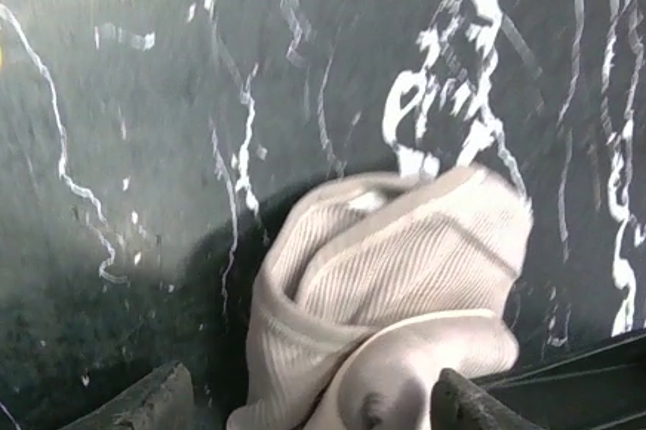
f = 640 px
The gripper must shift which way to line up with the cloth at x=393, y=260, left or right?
Should be right.
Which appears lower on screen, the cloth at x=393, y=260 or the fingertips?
The fingertips are lower in the image.
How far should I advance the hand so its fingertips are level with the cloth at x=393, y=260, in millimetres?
It's 36 millimetres.
